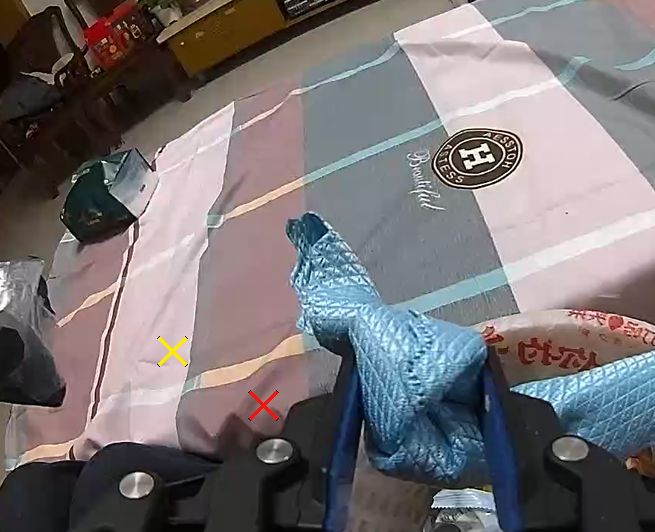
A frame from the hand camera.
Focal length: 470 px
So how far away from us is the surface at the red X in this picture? 337 millimetres
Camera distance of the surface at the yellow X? 422 millimetres
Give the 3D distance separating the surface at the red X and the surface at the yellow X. 131 millimetres
